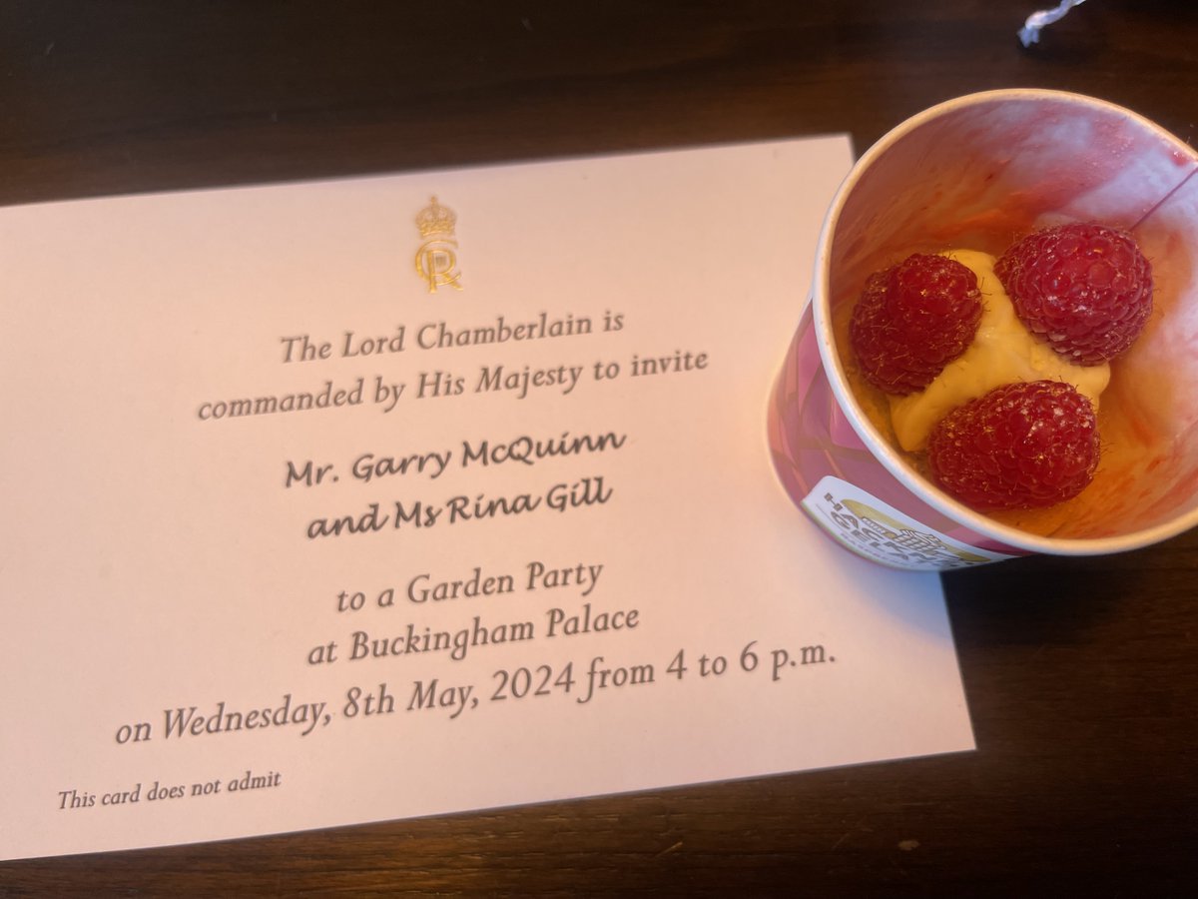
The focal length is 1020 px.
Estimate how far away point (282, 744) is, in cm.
18.8
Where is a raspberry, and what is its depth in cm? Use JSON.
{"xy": [1017, 446], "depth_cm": 15.1}
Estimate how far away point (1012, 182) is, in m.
0.18
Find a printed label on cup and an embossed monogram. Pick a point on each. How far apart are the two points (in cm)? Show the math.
Printed label on cup: at (886, 531), depth ≈ 16.8 cm
Embossed monogram: at (437, 247), depth ≈ 21.4 cm
Offset across the image ≈ 9.9 cm
Depth offset = 21.4 - 16.8 = 4.6 cm
Total distance = sqrt(offset across the image^2 + depth offset^2) = sqrt(9.9^2 + 4.6^2) = 10.9 cm
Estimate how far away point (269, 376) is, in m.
0.21
